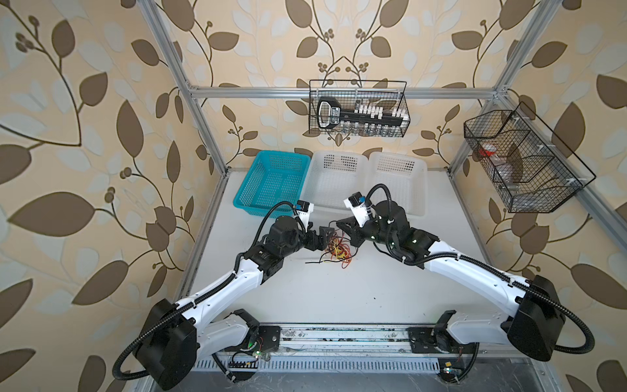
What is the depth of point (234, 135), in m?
1.105
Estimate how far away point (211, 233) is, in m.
1.006
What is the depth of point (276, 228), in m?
0.596
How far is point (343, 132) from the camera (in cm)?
91.0
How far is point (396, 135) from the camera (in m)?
0.901
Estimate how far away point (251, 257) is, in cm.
59.2
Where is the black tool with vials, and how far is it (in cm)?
(367, 119), 83.8 cm
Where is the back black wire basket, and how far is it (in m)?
(337, 107), 0.831 m
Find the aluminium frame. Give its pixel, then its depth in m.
(199, 111), 0.998 m
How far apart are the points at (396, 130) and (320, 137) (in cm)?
36.5
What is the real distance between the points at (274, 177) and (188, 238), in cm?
45.7
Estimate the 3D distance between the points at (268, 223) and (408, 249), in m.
0.464
